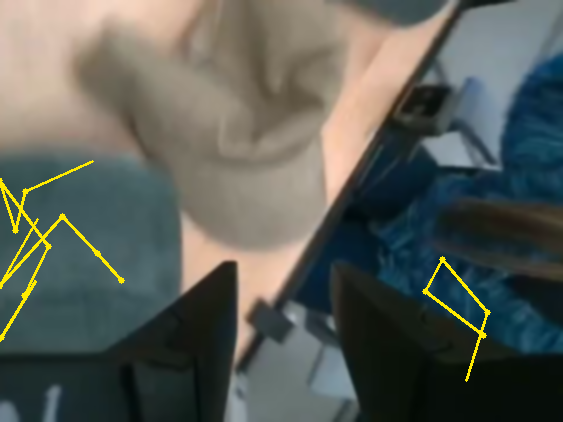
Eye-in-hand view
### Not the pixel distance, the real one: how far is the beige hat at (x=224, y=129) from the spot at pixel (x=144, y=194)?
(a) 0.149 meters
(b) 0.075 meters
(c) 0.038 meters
b

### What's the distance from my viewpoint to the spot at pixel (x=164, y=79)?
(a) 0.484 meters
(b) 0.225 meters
b

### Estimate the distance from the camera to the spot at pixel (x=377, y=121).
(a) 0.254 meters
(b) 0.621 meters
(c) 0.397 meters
c

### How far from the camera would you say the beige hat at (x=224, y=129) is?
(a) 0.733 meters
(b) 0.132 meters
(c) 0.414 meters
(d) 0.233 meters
d

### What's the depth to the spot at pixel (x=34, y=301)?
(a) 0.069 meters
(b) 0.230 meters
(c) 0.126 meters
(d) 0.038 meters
b

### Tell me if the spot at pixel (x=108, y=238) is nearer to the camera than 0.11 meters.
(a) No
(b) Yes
a

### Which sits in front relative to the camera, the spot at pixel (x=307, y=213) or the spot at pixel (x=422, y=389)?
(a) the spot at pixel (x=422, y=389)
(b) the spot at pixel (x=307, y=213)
a

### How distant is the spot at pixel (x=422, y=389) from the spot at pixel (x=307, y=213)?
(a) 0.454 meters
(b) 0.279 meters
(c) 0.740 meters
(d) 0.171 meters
b

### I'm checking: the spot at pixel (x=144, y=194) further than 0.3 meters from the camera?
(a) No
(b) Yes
a

